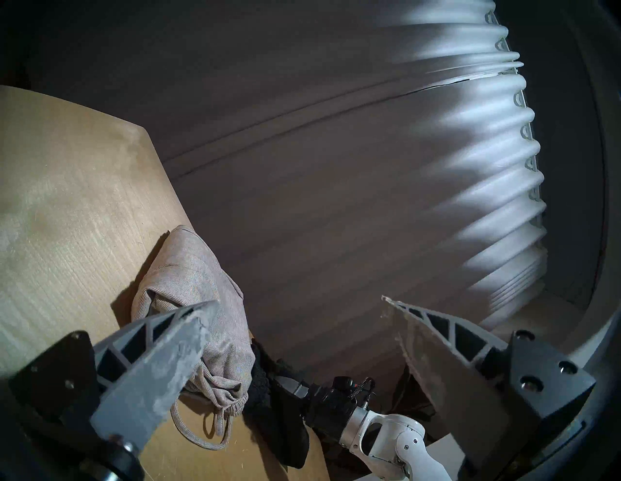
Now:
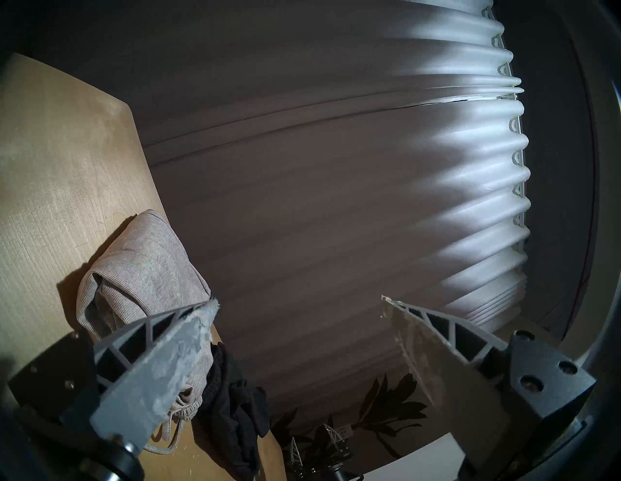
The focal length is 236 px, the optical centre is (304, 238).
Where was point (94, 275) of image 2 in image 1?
[148, 291]
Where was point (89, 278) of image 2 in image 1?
[143, 294]
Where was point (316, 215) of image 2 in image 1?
[331, 211]
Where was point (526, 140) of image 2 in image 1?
[532, 113]
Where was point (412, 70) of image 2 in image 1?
[410, 56]
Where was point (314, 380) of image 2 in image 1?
[345, 372]
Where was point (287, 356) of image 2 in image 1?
[316, 351]
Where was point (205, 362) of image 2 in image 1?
[248, 359]
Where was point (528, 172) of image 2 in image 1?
[538, 145]
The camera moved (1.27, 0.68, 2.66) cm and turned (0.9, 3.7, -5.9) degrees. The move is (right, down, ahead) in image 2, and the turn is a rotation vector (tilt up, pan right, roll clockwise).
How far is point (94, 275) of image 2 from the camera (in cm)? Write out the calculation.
Same point in image 1: (148, 291)
Lens distortion: too large to triangulate
Estimated depth ≈ 19.1 cm
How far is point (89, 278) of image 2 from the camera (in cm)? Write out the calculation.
Same point in image 1: (143, 294)
Lens distortion: too large to triangulate
Estimated depth ≈ 18.6 cm
